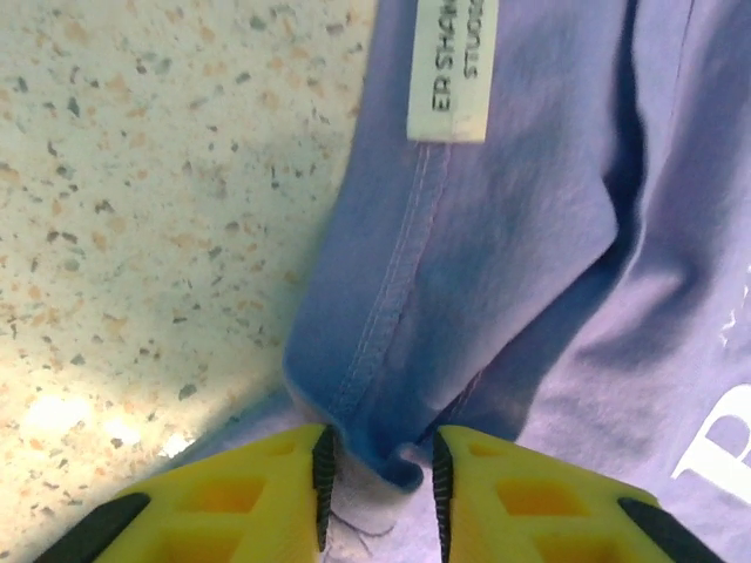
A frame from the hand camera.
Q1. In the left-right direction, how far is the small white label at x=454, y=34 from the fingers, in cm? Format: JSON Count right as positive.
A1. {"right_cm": 1.5}

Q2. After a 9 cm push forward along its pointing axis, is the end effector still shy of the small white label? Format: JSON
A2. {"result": false}

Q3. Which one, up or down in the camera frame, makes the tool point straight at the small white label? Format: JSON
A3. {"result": "up"}

